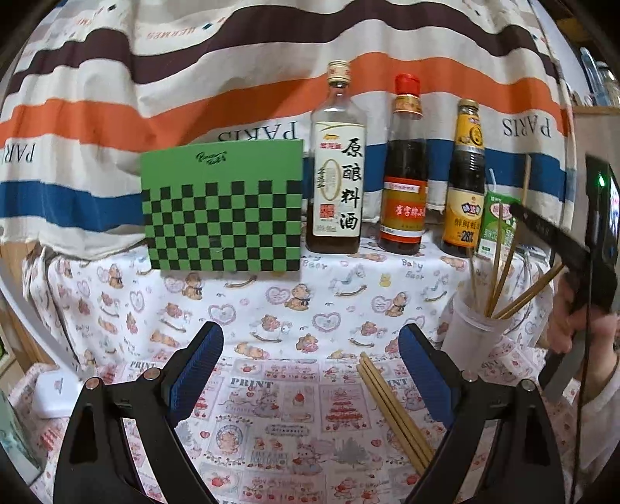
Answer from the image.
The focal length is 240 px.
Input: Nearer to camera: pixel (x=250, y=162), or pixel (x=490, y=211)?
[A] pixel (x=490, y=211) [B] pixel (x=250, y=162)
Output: B
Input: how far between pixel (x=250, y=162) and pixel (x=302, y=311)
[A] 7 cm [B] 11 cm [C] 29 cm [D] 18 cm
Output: D
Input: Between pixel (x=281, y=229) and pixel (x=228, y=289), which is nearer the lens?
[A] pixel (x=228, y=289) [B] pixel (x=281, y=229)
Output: B
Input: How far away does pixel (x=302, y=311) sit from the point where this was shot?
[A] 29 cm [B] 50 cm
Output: A
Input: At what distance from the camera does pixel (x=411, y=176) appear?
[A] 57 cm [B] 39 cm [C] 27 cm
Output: C
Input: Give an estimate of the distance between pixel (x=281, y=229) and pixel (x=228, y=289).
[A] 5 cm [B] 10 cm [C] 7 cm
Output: B
